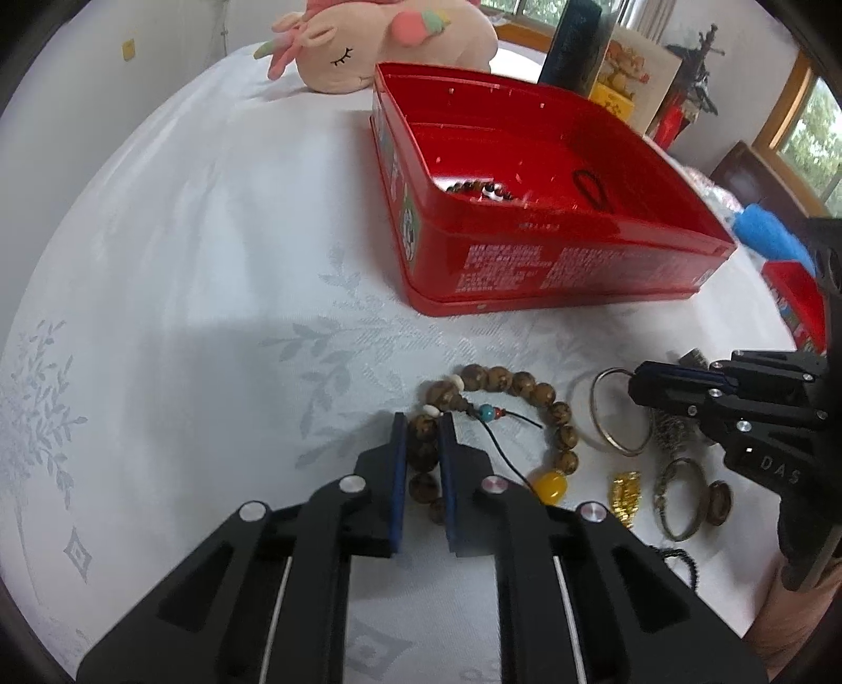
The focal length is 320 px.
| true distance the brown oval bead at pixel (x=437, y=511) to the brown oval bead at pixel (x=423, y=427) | 3.4cm |
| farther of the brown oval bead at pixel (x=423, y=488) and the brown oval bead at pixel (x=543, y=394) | the brown oval bead at pixel (x=543, y=394) |
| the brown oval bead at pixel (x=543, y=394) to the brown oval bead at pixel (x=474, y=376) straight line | 3.2cm |
